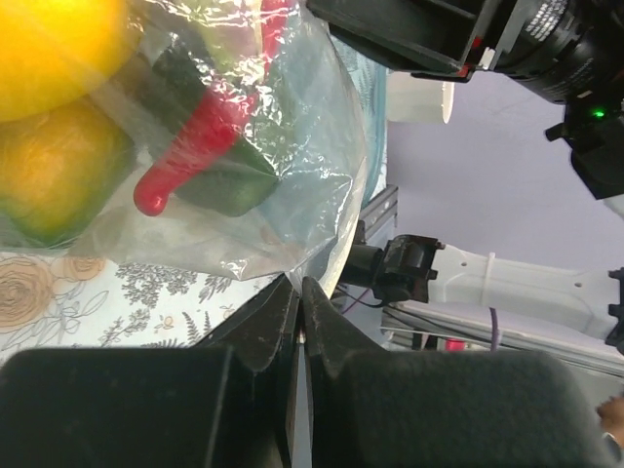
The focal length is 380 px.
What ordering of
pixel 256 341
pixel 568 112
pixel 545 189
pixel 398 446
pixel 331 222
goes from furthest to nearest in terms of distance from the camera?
1. pixel 545 189
2. pixel 568 112
3. pixel 331 222
4. pixel 256 341
5. pixel 398 446

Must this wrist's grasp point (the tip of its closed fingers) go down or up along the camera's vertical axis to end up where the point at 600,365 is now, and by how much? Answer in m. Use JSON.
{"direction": "down", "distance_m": 0.189}

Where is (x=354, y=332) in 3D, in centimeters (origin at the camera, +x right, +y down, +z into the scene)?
(1.2, 2.2, 8.8)

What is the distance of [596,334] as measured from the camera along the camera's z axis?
1.346 ft

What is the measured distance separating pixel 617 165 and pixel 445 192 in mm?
516

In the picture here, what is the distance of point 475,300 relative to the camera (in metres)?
0.467

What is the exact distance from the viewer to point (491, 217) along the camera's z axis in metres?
0.734

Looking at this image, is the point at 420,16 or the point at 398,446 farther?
the point at 420,16

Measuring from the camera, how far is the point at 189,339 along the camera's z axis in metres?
0.328

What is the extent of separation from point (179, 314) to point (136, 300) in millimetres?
46

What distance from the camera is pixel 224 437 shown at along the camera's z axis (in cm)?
3.1

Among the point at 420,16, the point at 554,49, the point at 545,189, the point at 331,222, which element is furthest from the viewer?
the point at 545,189

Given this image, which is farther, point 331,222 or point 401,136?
point 401,136

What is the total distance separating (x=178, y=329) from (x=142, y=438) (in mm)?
307

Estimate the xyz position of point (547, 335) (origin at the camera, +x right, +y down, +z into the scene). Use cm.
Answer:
(42.4, 17.1, 65.9)

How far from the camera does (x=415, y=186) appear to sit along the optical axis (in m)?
0.782

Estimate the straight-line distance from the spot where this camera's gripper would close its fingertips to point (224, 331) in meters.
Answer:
0.247

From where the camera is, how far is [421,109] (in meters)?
0.579

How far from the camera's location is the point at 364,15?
0.582 ft

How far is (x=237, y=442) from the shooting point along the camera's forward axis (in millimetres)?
36

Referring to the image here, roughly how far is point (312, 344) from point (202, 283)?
0.265 metres

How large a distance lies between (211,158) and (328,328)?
8.2 centimetres

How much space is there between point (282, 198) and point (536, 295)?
40.1 cm

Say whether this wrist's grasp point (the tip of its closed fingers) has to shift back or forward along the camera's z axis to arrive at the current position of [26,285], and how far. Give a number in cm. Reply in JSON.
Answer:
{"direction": "forward", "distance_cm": 5.9}

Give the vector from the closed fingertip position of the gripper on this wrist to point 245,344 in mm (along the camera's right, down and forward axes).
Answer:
(-11, 4, -70)

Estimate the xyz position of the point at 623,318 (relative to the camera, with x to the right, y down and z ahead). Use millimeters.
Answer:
(325, 82, 385)

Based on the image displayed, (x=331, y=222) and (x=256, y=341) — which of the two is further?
(x=331, y=222)
